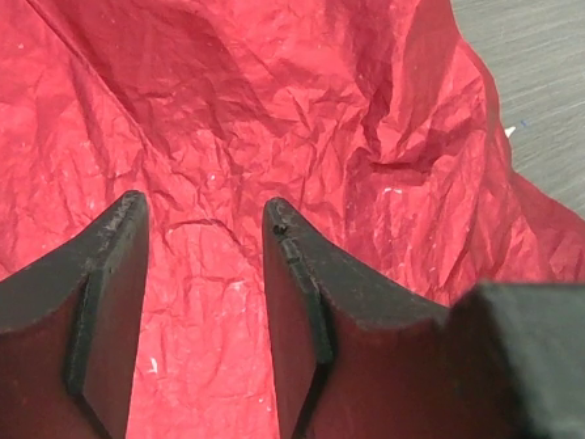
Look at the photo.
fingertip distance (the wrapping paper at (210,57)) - 278 millimeters.
